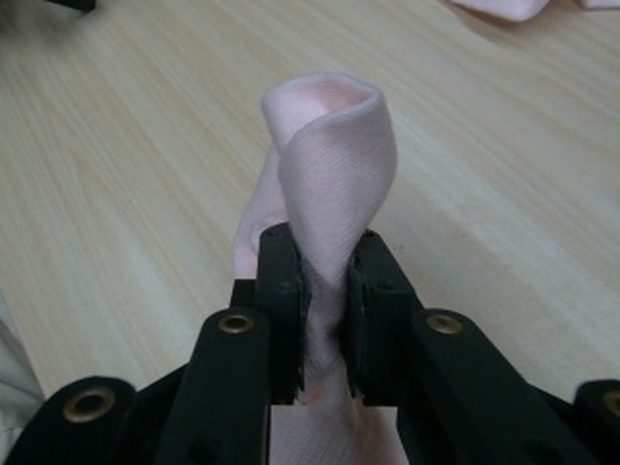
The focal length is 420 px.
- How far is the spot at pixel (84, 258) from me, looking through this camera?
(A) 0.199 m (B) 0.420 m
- A
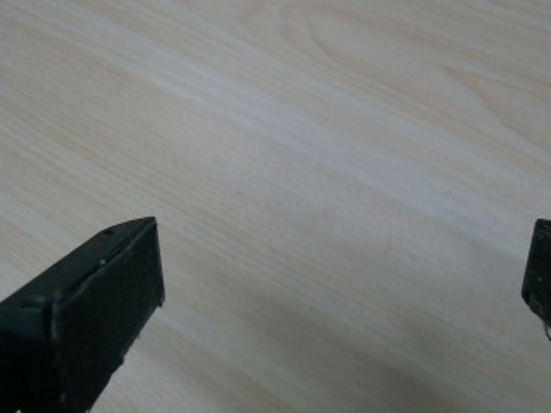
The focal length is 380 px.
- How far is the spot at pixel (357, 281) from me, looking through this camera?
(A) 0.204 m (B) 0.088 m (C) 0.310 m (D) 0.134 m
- D
